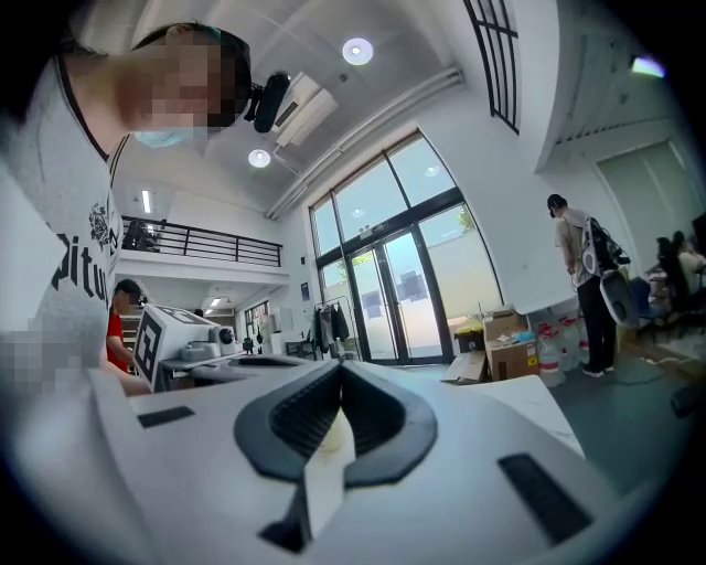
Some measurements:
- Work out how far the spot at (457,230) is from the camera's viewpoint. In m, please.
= 2.275
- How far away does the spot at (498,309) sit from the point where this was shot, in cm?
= 153.4
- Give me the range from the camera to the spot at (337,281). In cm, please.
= 376.1
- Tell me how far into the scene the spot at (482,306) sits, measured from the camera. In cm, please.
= 198.6
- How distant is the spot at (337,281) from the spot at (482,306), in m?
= 2.809
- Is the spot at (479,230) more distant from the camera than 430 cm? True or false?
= False
